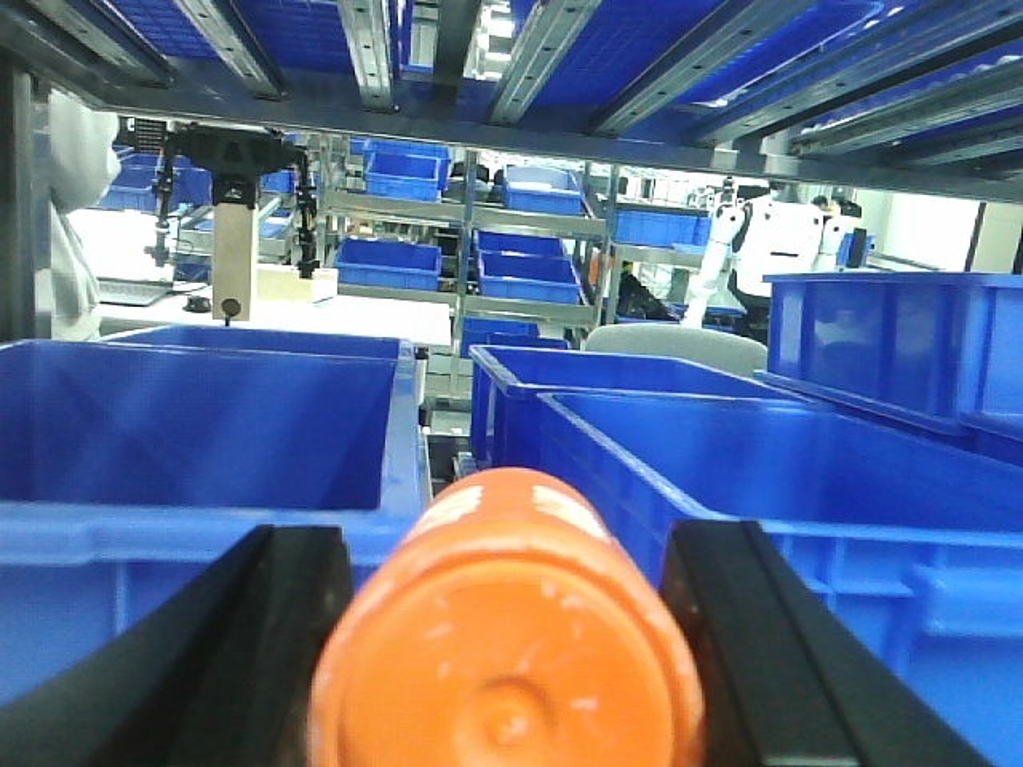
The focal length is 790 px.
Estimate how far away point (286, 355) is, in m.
0.701
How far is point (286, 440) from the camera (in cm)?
70.6
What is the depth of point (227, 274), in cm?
176.5
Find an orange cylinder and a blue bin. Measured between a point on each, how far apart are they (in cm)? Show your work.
Orange cylinder: at (509, 643), depth ≈ 8.8 cm
Blue bin: at (886, 491), depth ≈ 70.0 cm
Difference across the image ≈ 35.4 cm
Depth difference = 70.0 - 8.8 = 61.2 cm
Total distance = √(difference across the image² + depth difference²) = √(35.4² + 61.2²) = 70.7 cm
